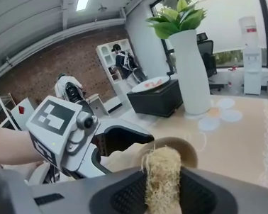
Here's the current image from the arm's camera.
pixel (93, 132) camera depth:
18.8 cm
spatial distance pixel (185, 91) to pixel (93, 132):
25.1 cm
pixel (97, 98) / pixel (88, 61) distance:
116.3 cm
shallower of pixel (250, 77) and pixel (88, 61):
Pixel (250, 77)
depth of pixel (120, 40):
323.1 cm
